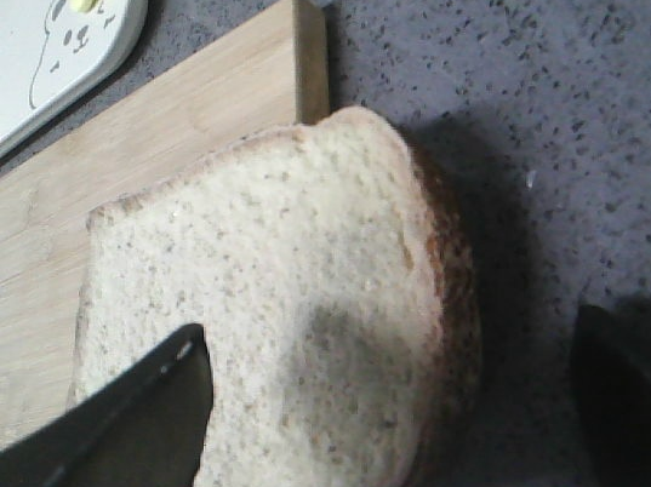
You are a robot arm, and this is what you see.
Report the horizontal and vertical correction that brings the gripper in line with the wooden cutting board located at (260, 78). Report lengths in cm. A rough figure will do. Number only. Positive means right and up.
[-5, 4]
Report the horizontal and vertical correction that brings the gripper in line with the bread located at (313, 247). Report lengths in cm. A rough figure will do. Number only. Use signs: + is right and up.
[-2, 1]
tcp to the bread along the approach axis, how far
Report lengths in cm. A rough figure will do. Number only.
3
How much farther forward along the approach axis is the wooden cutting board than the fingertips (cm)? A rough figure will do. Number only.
11
